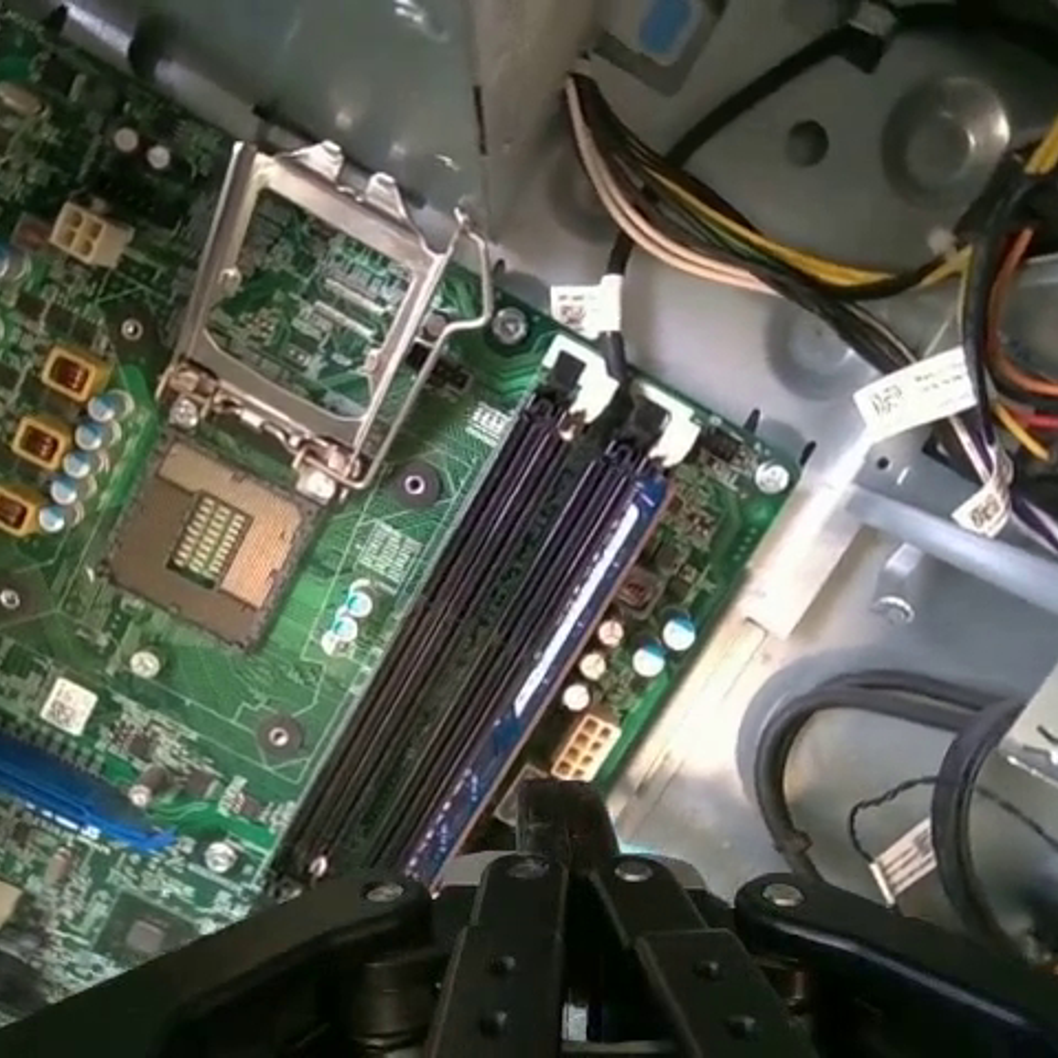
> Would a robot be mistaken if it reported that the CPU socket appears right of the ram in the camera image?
Yes
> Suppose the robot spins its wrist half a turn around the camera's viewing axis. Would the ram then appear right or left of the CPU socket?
Left
